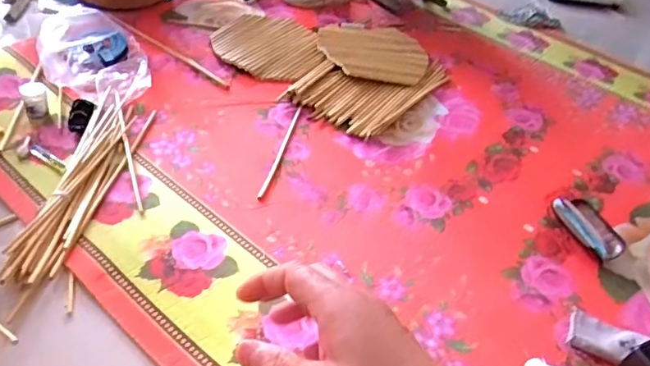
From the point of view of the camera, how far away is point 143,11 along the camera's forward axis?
1709 millimetres

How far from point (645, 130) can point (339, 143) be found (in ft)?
2.617

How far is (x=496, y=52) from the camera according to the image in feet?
5.572

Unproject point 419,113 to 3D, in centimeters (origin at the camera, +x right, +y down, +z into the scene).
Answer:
(24.1, -17.7, 142.4)

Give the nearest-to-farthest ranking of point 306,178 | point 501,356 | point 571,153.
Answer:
point 501,356 < point 306,178 < point 571,153

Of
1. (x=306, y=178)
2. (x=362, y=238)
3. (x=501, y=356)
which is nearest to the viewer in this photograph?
(x=501, y=356)

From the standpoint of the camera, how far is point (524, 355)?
93.1 cm

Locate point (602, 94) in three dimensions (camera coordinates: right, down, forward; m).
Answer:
(0.763, -0.242, 1.570)

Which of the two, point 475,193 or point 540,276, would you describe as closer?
point 540,276

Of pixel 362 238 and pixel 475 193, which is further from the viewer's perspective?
pixel 475 193

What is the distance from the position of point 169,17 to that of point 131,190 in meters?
0.790

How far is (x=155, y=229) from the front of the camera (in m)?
1.017

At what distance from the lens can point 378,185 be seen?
1217 millimetres

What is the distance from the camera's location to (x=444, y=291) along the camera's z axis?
1.027 m

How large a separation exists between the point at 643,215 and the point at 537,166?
0.783ft

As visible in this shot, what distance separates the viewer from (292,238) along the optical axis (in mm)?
1060

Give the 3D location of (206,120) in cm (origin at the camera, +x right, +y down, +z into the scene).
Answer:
(-28.6, -15.1, 130.7)

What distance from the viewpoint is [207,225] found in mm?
1049

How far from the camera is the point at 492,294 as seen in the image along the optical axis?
103.4 cm

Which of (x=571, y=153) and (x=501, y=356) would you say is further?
(x=571, y=153)

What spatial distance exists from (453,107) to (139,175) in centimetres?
82.3

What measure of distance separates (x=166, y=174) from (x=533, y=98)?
0.999 metres

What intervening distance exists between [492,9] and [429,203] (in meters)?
1.055
